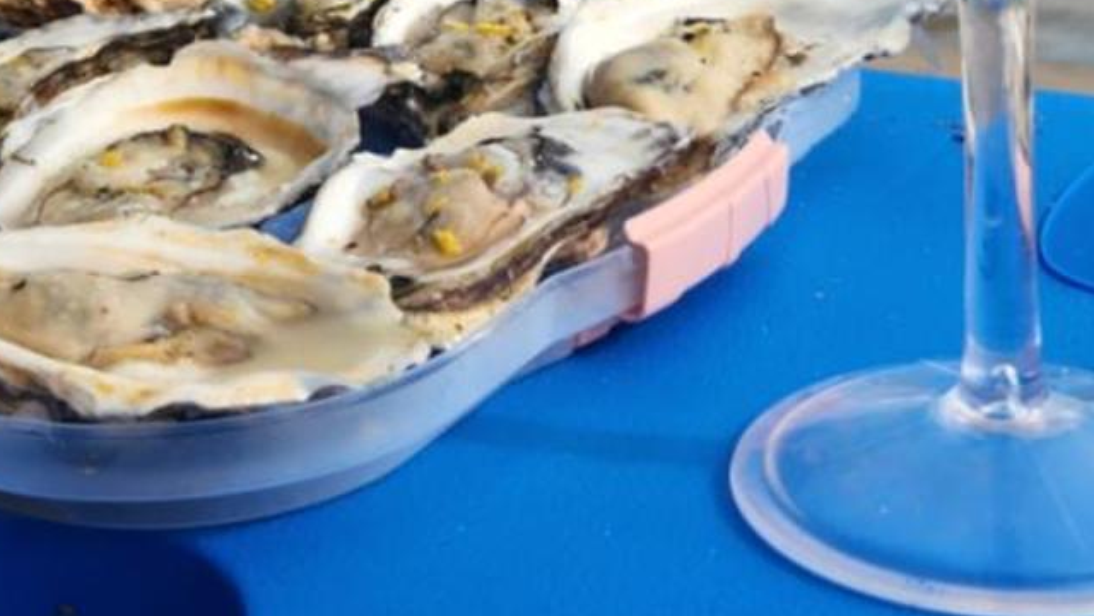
The oyster at (113, 320) appears at a camera distance of 43.2 cm.
Measured from the camera, the pink plastic latch is 48.0 cm away.
